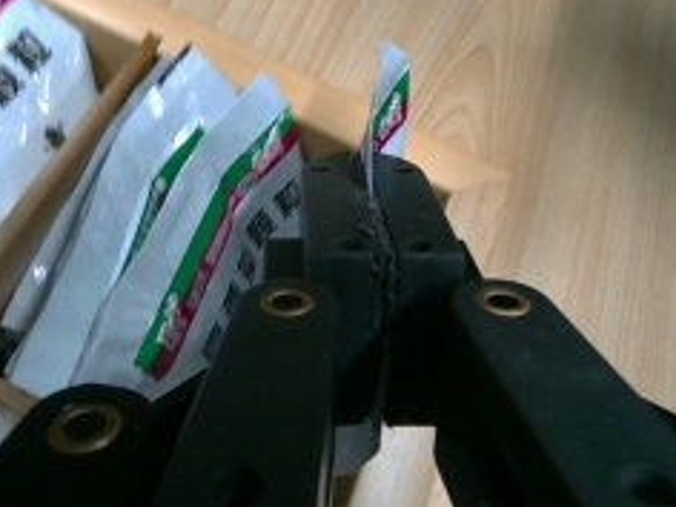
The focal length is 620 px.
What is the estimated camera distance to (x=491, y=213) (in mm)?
127

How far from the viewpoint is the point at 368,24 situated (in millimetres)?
244

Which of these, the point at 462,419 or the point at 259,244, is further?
the point at 259,244

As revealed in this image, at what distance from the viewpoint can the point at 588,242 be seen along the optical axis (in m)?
0.23

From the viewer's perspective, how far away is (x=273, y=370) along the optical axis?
65mm

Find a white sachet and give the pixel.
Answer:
(388, 110)

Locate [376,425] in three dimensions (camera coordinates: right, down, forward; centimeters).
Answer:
(0.5, 2.3, 8.5)

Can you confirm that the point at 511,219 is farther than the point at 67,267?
Yes

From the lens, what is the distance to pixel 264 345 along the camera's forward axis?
2.74 inches

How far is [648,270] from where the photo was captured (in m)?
0.23

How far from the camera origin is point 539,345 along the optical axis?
0.07m

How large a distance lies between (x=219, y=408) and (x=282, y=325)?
1.5 centimetres

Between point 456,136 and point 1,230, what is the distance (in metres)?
0.17

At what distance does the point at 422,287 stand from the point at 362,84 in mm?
161

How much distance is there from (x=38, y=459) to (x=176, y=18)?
9.6 centimetres

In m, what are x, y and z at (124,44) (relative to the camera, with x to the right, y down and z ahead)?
(-0.044, -0.043, 0.123)

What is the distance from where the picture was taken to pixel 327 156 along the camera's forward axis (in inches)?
4.93
